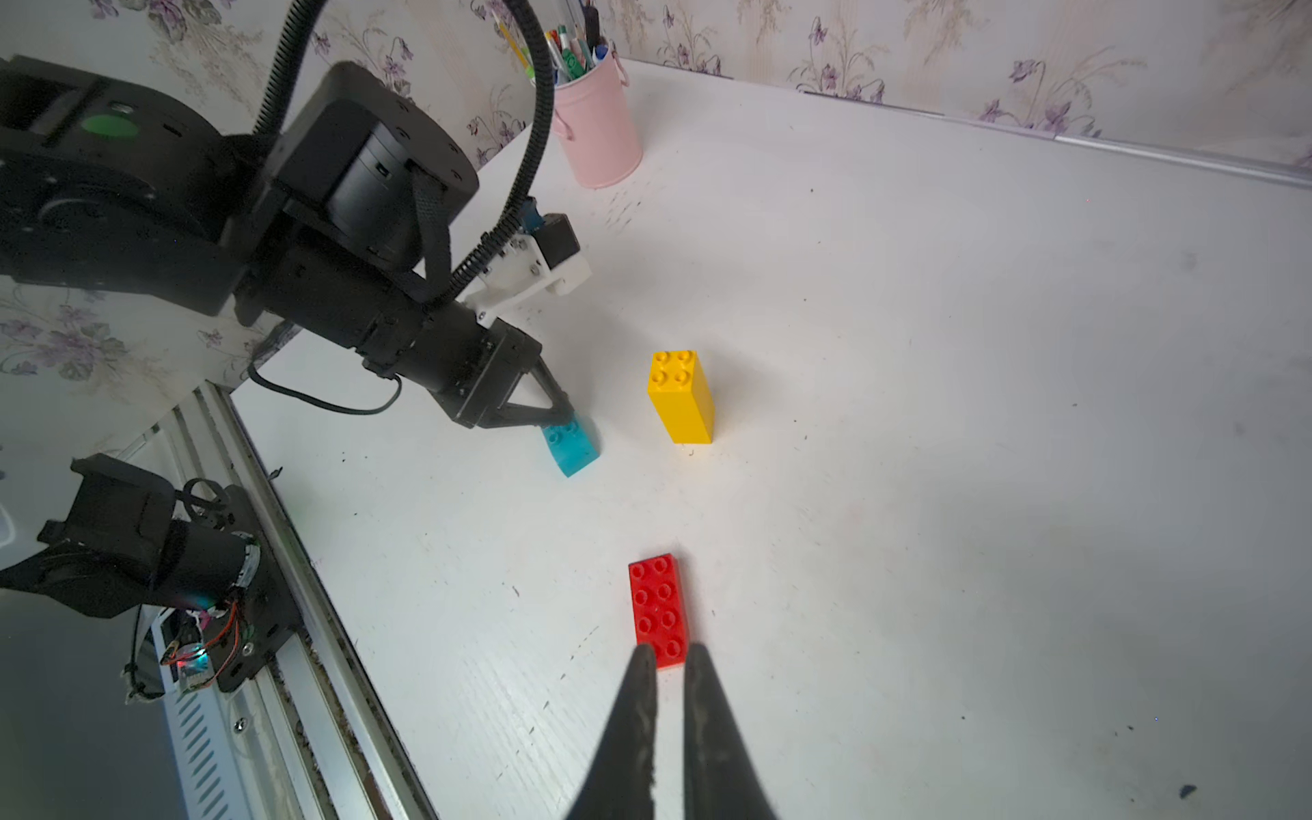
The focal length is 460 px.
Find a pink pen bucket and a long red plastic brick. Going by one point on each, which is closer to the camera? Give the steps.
Pink pen bucket: pixel (594, 132), depth ~ 52.7 cm
Long red plastic brick: pixel (653, 576), depth ~ 31.4 cm
Depths: 31.4 < 52.7
Closer to the camera: long red plastic brick
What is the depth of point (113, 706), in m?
0.39
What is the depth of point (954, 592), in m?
0.28
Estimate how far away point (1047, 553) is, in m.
0.28
